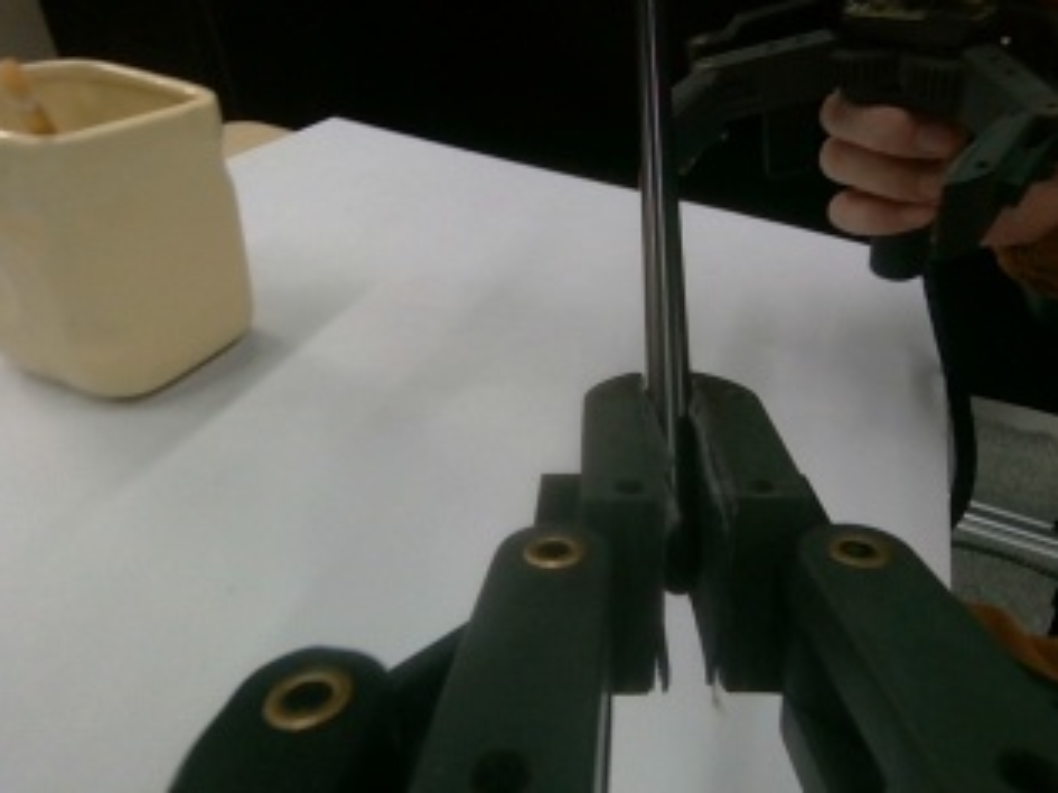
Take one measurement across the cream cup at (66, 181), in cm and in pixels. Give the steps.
Physical size ≈ 13.9 cm
Endpoints: (40, 60), (113, 399)
Size in pixels = sqrt((113 - 40)^2 + (399 - 60)^2) = 347 px
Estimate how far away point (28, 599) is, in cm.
22.1
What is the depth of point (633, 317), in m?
0.403
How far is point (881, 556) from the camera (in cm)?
6.9
